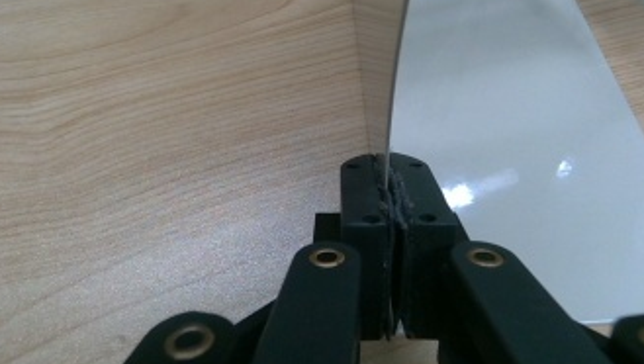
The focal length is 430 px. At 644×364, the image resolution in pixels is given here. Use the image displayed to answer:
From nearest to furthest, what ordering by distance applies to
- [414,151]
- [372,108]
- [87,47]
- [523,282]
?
[523,282], [372,108], [414,151], [87,47]

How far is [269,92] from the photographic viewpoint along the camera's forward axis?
138 millimetres

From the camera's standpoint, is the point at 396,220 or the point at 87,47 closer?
the point at 396,220

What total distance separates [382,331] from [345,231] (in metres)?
0.02

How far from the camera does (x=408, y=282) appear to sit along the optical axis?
0.07 m

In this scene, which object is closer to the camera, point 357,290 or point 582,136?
point 357,290

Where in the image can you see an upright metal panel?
[384,40]

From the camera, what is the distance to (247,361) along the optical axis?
62 millimetres

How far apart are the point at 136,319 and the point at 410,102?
0.323 ft

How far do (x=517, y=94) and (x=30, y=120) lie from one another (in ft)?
0.51

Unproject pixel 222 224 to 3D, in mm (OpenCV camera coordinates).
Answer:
(-27, 11, 115)

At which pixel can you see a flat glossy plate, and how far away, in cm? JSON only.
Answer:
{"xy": [529, 128], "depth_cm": 13.0}

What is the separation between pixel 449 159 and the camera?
0.12 m

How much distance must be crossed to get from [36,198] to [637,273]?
0.16 meters

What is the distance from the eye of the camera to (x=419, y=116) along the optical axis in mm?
133

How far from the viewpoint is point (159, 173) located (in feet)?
0.40

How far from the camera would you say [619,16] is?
6.13 inches

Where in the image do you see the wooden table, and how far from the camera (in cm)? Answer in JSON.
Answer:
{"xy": [120, 87], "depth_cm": 13.9}

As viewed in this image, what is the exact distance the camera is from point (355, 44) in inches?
5.86

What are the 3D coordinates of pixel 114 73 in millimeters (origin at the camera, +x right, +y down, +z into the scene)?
(-69, -36, 142)
